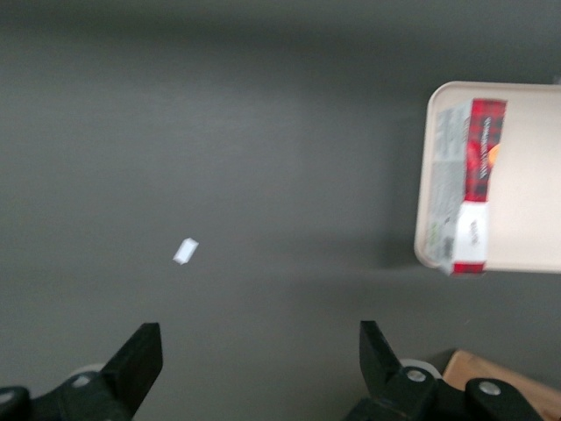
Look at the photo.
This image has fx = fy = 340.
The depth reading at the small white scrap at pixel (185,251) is 50.4 cm.
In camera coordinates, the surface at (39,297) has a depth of 50.9 cm.
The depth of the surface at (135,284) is 50.9 cm.
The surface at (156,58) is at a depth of 47.2 cm.
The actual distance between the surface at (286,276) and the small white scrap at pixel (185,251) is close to 15.4 cm.
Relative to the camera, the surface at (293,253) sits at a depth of 50.5 cm.
